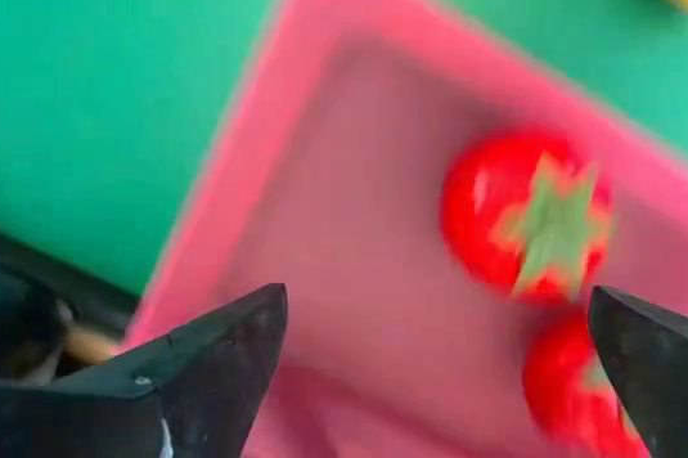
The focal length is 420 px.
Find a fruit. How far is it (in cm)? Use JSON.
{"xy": [526, 198], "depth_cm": 16.5}
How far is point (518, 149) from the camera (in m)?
0.166
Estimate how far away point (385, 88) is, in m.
0.201
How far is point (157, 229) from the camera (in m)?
0.227
